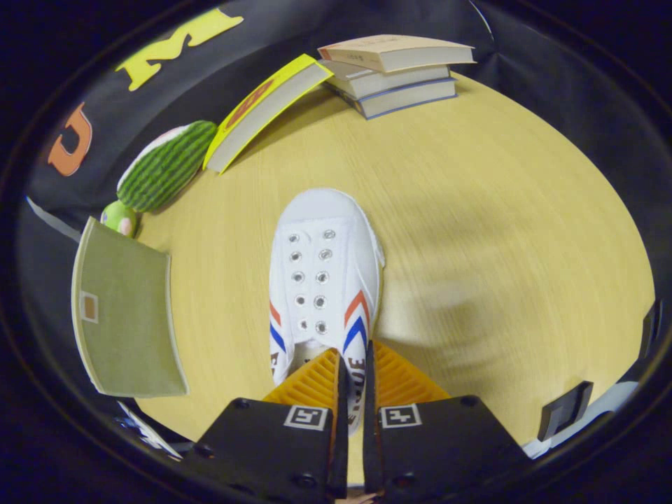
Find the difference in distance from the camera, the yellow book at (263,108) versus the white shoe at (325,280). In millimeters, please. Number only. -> 102
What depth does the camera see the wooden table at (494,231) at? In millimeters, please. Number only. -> 160
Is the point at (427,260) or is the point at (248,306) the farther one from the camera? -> point at (248,306)
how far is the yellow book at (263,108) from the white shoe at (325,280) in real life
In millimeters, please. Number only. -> 302
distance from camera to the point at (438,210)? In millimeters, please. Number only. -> 187
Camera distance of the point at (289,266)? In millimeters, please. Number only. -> 164
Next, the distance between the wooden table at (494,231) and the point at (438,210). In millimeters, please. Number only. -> 57
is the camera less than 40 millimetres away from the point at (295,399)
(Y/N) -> N
